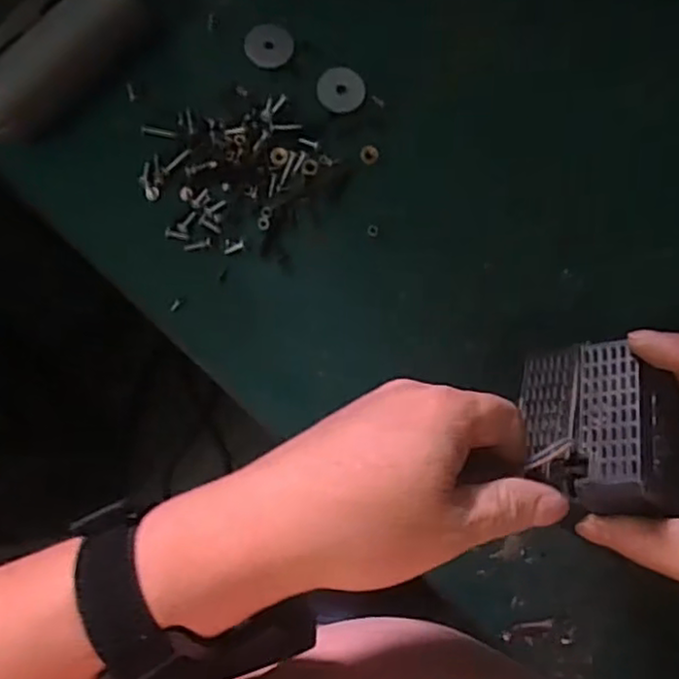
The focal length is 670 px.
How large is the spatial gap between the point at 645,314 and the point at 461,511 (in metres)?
0.254

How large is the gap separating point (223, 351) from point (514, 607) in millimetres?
238

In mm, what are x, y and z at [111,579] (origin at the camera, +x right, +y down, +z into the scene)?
(-74, 78, 218)

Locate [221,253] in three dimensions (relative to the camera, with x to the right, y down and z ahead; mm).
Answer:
(-71, -51, 423)

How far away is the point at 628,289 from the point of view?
420 mm

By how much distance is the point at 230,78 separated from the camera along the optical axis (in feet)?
1.434

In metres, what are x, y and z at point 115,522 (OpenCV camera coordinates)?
(-0.076, 0.063, 0.232)

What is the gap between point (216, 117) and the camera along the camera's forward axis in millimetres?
434

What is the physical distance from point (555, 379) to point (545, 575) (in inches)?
6.61

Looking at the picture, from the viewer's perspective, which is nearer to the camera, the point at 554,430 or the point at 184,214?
the point at 554,430

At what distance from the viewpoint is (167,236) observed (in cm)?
42.1

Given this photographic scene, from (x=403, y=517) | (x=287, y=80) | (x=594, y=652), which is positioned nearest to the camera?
(x=403, y=517)

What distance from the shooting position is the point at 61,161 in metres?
0.417

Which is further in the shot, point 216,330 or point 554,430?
point 216,330

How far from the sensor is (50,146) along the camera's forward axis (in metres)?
0.416

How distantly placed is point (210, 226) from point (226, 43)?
11.5cm

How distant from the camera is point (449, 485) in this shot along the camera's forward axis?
0.743ft

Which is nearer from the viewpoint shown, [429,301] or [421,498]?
[421,498]

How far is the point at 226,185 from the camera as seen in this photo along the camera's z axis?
0.428 metres

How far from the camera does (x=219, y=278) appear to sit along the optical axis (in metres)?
0.421

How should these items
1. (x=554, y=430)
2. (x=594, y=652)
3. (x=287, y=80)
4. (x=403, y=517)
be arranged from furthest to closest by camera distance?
1. (x=287, y=80)
2. (x=594, y=652)
3. (x=554, y=430)
4. (x=403, y=517)

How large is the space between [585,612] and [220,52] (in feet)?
1.355

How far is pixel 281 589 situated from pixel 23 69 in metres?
0.329
